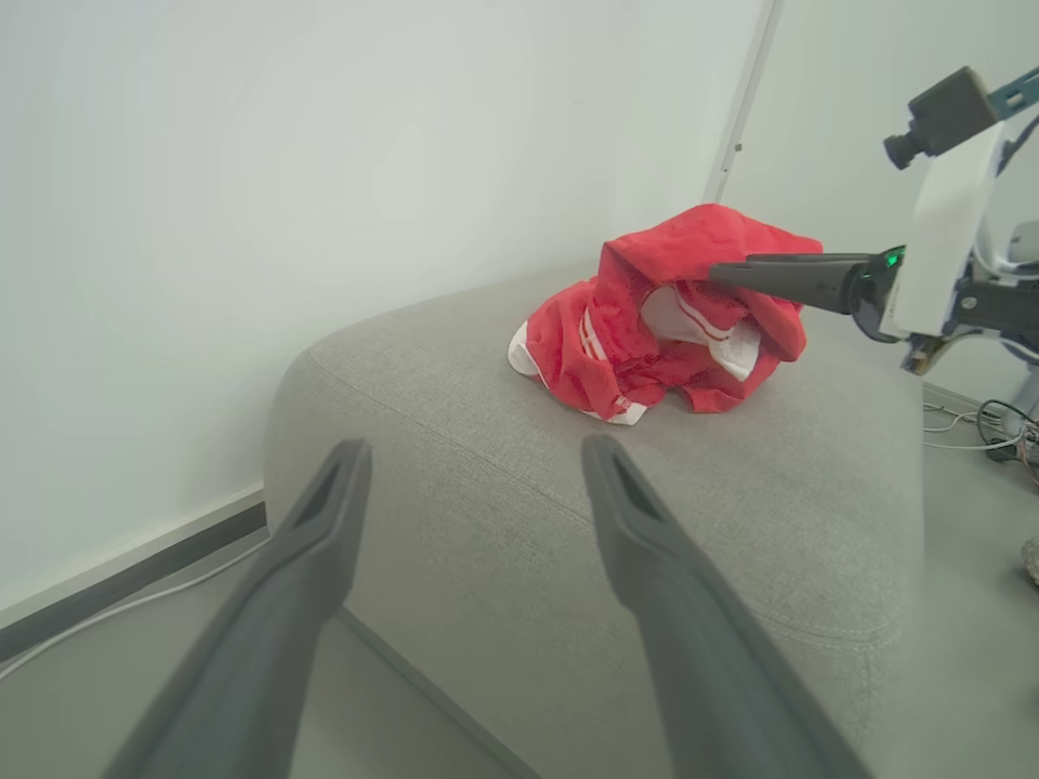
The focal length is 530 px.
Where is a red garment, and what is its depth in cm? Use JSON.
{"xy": [622, 344], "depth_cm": 41.5}
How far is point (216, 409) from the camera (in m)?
0.654
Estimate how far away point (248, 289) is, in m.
0.611
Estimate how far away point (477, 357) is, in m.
0.491
